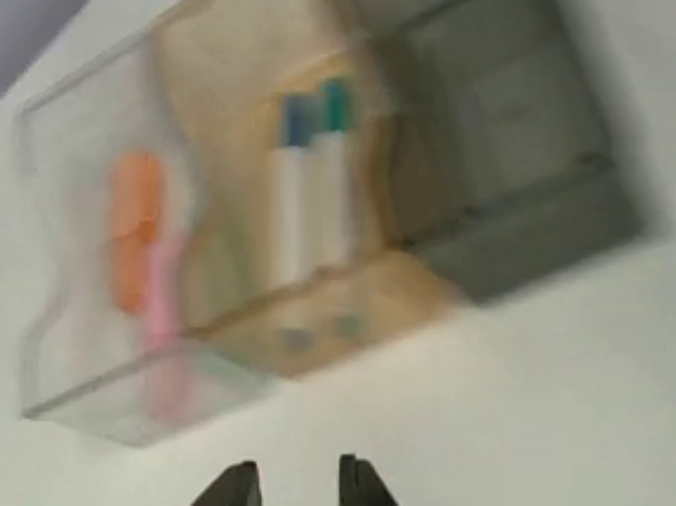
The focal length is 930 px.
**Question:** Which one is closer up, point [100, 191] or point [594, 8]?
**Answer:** Point [594, 8].

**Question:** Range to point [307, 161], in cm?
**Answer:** About 40.9 centimeters.

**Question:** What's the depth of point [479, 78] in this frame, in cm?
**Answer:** About 38.6 centimeters.

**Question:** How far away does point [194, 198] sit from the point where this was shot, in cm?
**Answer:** About 42.5 centimeters.

